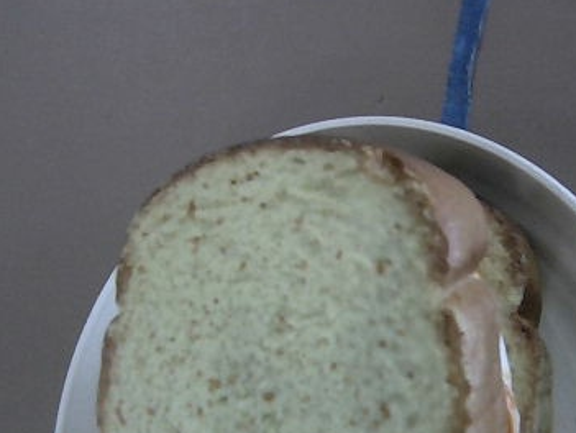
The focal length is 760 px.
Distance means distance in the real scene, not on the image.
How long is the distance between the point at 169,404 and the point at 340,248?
0.057 m

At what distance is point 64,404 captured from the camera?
0.264 metres

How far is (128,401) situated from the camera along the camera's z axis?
7.55 inches

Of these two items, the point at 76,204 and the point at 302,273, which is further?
the point at 76,204

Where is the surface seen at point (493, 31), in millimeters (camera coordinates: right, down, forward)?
(70, -63, 257)

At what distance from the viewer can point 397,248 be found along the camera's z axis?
0.523 ft

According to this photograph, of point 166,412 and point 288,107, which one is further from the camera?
point 288,107

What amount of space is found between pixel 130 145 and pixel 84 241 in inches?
1.81

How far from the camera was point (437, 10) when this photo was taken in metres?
0.272

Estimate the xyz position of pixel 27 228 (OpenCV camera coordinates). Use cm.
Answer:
(-11.7, 0.6, 35.7)

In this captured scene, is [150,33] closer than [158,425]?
No

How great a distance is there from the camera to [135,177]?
0.330 m

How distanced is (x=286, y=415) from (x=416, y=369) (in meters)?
0.032

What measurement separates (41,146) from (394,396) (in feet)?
0.869

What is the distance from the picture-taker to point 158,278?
19.7 centimetres

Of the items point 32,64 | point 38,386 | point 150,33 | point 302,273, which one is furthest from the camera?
point 32,64

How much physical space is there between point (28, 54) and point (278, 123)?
0.162m

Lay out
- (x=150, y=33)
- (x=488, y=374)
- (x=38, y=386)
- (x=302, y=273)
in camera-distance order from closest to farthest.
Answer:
(x=488, y=374) < (x=302, y=273) < (x=38, y=386) < (x=150, y=33)

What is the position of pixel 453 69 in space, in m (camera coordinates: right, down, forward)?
(0.057, -0.051, 0.261)

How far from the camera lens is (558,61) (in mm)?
242

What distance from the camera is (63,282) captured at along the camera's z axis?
0.335m

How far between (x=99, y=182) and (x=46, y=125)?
51 millimetres

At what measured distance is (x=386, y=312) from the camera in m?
0.157
